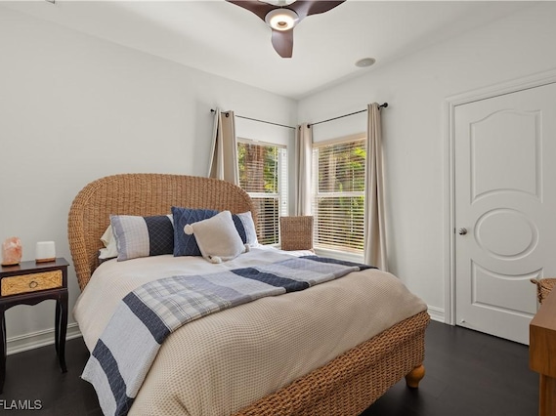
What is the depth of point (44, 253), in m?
2.197
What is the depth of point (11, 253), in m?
2.062
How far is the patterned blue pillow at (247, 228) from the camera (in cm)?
297.3
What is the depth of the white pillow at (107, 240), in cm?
249.4
